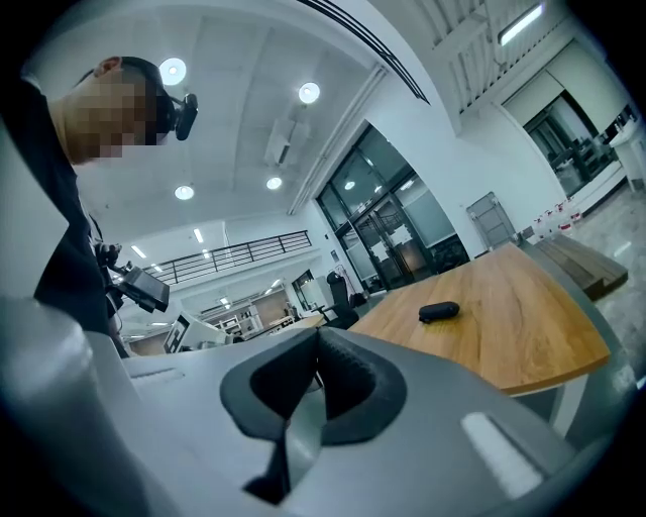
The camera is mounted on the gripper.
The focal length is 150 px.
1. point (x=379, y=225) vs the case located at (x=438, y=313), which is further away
Point (x=379, y=225) is deeper.
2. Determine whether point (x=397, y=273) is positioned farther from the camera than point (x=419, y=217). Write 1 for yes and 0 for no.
1
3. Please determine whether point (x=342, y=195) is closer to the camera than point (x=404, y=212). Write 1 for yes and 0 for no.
0
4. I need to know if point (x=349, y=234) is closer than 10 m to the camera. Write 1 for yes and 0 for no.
1
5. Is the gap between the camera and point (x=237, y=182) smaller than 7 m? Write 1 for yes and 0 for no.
1
